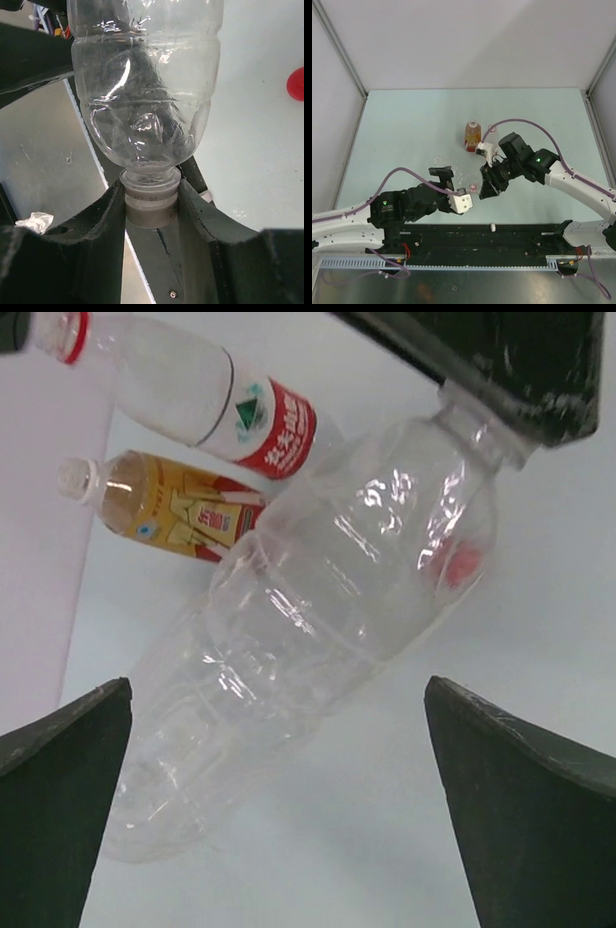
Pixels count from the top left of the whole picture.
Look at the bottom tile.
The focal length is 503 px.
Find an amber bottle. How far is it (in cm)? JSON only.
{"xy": [172, 505], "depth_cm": 36.5}
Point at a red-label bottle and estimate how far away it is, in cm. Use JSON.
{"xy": [242, 408], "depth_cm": 31.9}
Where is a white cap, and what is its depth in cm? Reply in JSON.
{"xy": [75, 475], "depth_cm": 33.8}
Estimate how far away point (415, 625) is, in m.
0.17
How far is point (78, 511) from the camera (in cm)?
72.1
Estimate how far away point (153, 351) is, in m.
0.28
